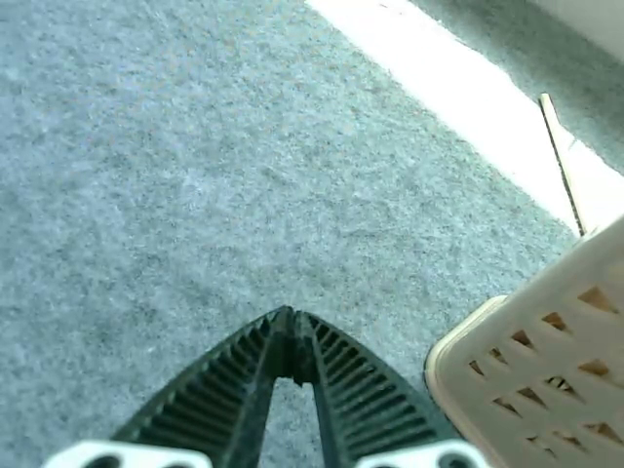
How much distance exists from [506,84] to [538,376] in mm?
252

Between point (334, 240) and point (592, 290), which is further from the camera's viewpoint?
point (334, 240)

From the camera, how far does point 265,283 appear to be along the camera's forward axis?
196 millimetres

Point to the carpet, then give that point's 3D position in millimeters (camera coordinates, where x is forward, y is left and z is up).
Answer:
[196, 146], at (229, 66, 46)

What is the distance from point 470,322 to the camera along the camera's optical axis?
0.670 feet

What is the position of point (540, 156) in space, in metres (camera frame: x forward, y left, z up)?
(0.286, -0.141, 0.051)

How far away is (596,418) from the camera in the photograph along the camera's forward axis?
0.404 ft

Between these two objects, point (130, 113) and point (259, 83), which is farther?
point (259, 83)

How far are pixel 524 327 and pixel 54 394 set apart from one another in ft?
0.525

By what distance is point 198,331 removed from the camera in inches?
7.02

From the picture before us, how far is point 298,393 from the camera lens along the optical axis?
0.174 m

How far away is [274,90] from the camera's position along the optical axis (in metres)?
0.264

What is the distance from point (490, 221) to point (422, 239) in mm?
46

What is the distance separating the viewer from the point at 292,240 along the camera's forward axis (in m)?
0.211

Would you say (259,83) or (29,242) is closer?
(29,242)

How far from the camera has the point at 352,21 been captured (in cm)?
32.2

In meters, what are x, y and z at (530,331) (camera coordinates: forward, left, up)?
(0.130, -0.061, -0.028)
